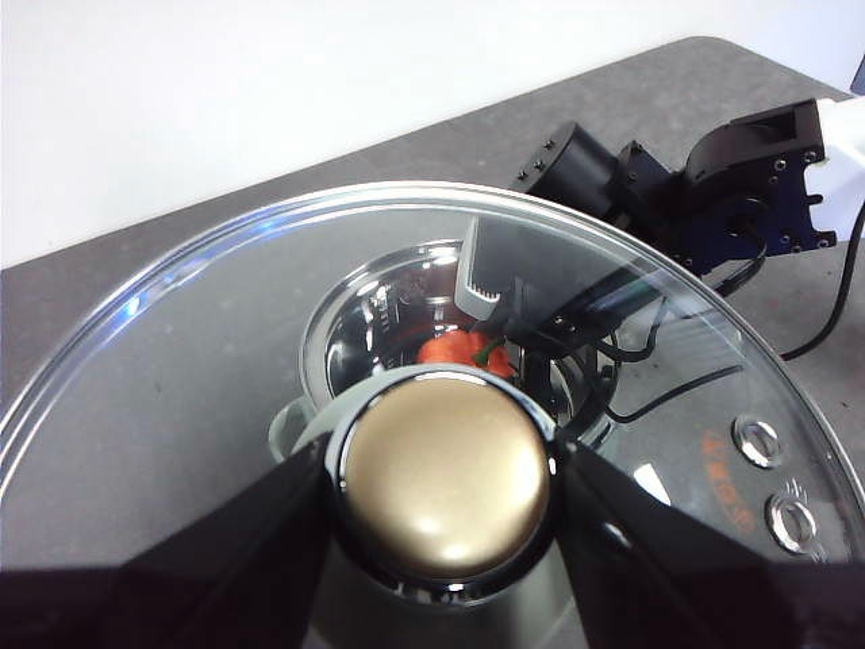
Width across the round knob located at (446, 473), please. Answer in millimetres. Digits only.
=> 36
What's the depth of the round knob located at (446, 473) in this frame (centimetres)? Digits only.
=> 10.6
